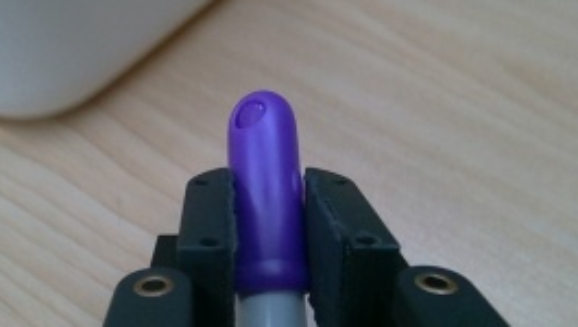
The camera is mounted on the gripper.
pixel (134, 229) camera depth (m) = 0.135
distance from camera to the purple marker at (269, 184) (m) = 0.096
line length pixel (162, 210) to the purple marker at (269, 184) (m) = 0.057
